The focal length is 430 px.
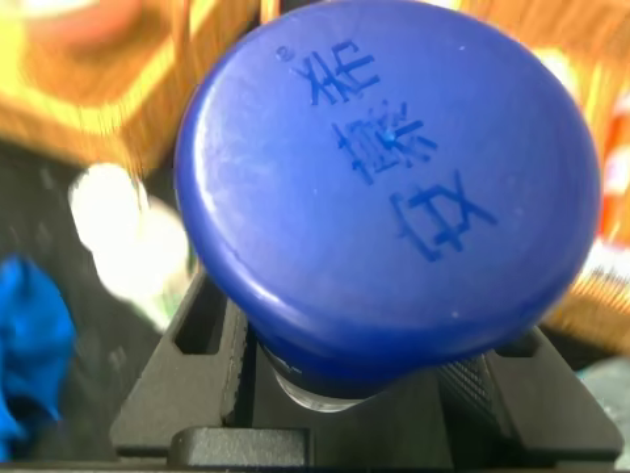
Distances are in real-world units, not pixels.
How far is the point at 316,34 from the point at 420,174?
3.0cm

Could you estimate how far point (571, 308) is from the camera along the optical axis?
0.284m

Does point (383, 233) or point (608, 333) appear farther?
point (608, 333)

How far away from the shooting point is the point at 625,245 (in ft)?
1.055

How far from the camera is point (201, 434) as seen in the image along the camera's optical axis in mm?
71

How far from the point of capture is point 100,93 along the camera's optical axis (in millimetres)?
396

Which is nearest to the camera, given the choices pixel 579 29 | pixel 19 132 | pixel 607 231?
pixel 607 231

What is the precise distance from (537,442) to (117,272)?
0.196 meters

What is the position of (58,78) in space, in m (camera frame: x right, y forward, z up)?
(-0.247, 0.403, 0.152)

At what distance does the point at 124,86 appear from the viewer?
0.400m

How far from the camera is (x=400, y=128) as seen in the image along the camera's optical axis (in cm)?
6.4

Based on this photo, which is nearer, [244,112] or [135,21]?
[244,112]

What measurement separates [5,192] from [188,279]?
0.748ft

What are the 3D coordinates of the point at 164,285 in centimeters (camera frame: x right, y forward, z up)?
(-8.0, 22.6, -2.6)

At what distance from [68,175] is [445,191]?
15.17 inches

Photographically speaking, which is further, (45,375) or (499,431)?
(45,375)

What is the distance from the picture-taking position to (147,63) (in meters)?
0.413

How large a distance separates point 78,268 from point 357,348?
33.2 centimetres

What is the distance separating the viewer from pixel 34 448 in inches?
10.70

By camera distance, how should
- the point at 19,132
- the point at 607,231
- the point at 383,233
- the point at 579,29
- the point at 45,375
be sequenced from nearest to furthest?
1. the point at 383,233
2. the point at 45,375
3. the point at 607,231
4. the point at 19,132
5. the point at 579,29

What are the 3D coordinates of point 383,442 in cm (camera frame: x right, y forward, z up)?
(4.5, 28.0, -13.6)

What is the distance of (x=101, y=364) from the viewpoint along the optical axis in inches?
11.69
